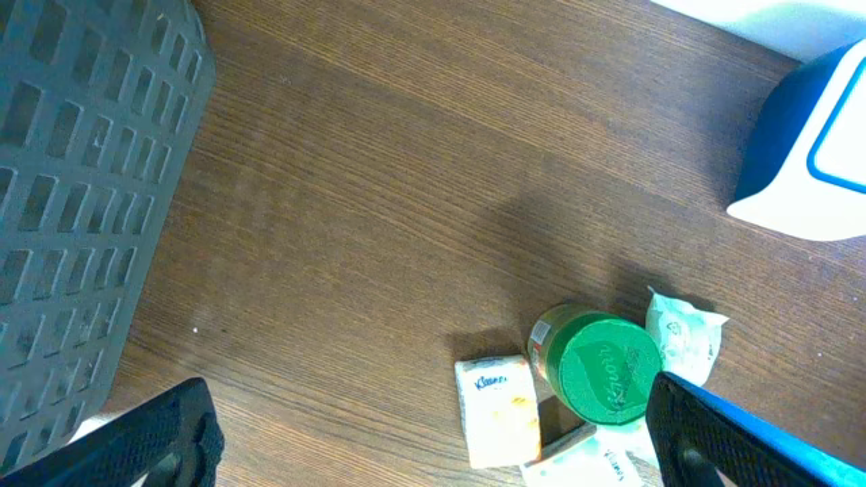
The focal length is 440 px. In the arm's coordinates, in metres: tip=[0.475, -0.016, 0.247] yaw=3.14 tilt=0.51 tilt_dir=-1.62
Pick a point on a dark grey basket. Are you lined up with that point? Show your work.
Dark grey basket: at (106, 60)
Going straight down, the gripper lands at: (423, 305)
Gap right in the picture ≈ -0.160 m
Gap up in the picture ≈ 0.131 m
Picture right, in the arm's axes = (cos(yaw), sin(yaw)) = (cos(3.14), sin(3.14)) = (-1.000, 0.002)
Picture up, in the arm's axes = (-sin(yaw), cos(yaw)) = (-0.002, -1.000)
Move = gap right · picture right + gap up · picture up = -0.160 · (-1.000, 0.002) + 0.131 · (-0.002, -1.000) = (0.160, -0.131) m
New position = tip + move = (0.475, -0.016) + (0.160, -0.131) = (0.635, -0.147) m
Distance to move = √(0.160² + (-0.131)²) = 0.207 m
Lined up (within 0.02 m)? 0.207 ≥ 0.02, so no
